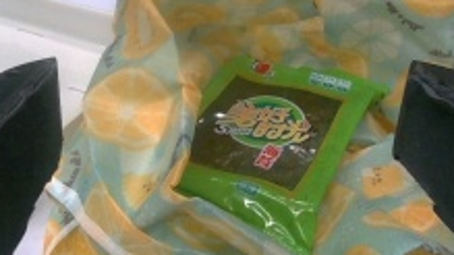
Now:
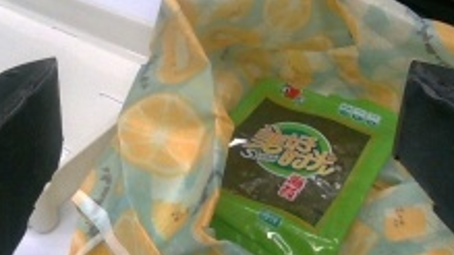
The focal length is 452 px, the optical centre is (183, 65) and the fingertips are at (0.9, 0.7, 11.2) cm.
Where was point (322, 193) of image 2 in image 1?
[299, 160]
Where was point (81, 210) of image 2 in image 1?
[53, 195]
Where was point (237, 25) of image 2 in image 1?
[200, 1]
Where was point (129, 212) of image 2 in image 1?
[98, 185]
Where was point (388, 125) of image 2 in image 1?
[360, 89]
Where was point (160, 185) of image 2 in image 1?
[130, 158]
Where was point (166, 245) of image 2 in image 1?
[138, 213]
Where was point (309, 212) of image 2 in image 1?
[286, 178]
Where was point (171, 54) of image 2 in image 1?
[134, 32]
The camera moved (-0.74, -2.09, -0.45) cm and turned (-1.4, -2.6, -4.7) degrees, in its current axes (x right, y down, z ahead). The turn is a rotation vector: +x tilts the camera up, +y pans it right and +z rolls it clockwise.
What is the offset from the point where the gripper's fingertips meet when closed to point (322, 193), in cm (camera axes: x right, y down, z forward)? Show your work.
Match in image 1: (299, 160)
Lens distortion: small
Without the rotation = (299, 160) rotated by (1.4, 2.6, 4.7) degrees = (313, 160)
Parallax in y = 160 - 193 = -33 px
Pixels from centre = 160 - 65 = 95 px
Depth = (focal length * move down - pixels from centre * move ahead) / parallax = (452 * (-2.09) - 95 * (-0.45)) / (-33) = (-944.68 - (-42.75)) / (-33) = -901.93 / (-33) = 27.3 cm
Right of the camera = (x - centre x) * depth / focal length = (322 - 183) * 27.3 / 452 = 8.4 cm
Down from the camera = (y - centre y) * depth / focal length = (193 - 65) * 27.3 / 452 = 7.7 cm
From the fingertips = (right, down, depth) - fingertips = (8.4, 7.7, 27.3) - (0.9, 0.7, 11.2) = (7.5, 7.0, 16.1) cm
If I closed now, would that point be between the fingertips? no
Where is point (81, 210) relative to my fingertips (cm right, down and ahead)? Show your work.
Match in image 1: (53, 195)
Lens distortion: small
Without the rotation = (53, 195) rotated by (1.4, 2.6, 4.7) degrees = (66, 172)
Parallax in y = 172 - 210 = -38 px
Pixels from centre = 172 - 65 = 107 px
Depth = (focal length * move down - pixels from centre * move ahead) / parallax = (452 * (-2.09) - 107 * (-0.45)) / (-38) = (-944.68 - (-48.15)) / (-38) = -896.53 / (-38) = 23.6 cm
Right of the camera = (x - centre x) * depth / focal length = (81 - 183) * 23.6 / 452 = -5.3 cm
Down from the camera = (y - centre y) * depth / focal length = (210 - 65) * 23.6 / 452 = 7.6 cm
From the fingertips = (right, down, depth) - fingertips = (-5.3, 7.6, 23.6) - (0.9, 0.7, 11.2) = (-6.2, 6.9, 12.4) cm
If I closed now, would that point be between the fingertips? no
